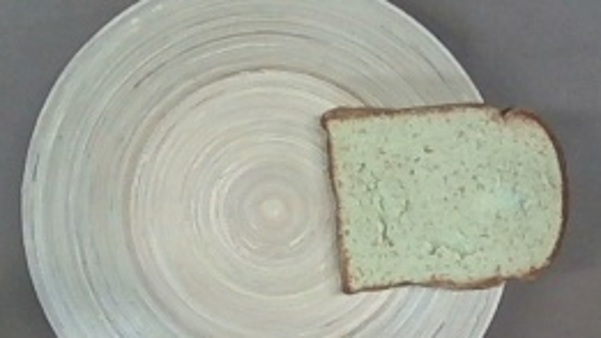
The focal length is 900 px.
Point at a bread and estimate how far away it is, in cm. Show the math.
Pixel: (445, 198)
Edges: (337, 203), (564, 191)
Size in pixels = √((564 − 337)² + (203 − 191)²) = 227 px
True size ≈ 13.8 cm
Distance from the camera = focal length × true size ÷ size in pixels = 900 × 13.8 ÷ 227 = 54.7 cm
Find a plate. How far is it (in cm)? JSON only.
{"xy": [183, 228], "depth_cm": 57.6}
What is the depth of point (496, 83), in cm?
57.4
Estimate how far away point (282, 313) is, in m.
0.581
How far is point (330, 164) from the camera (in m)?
0.568
